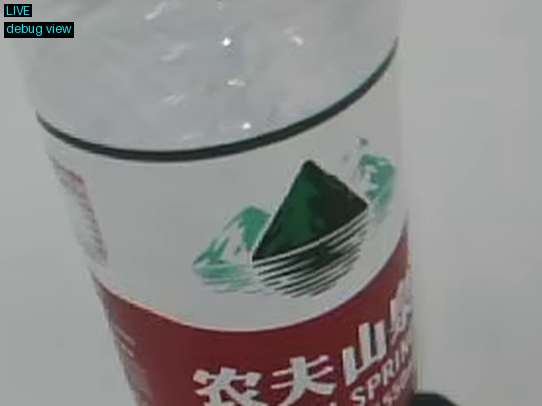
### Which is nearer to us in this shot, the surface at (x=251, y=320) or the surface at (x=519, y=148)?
The surface at (x=251, y=320)

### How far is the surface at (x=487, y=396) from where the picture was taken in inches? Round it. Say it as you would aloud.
Ten inches

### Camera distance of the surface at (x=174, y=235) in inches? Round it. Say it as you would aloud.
Six inches

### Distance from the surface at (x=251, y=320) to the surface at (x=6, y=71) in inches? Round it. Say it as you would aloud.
Eleven inches

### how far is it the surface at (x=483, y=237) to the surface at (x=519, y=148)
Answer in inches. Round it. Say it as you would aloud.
Two inches

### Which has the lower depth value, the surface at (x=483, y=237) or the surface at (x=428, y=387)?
The surface at (x=428, y=387)

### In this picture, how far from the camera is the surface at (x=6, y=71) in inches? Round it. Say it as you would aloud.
Seventeen inches

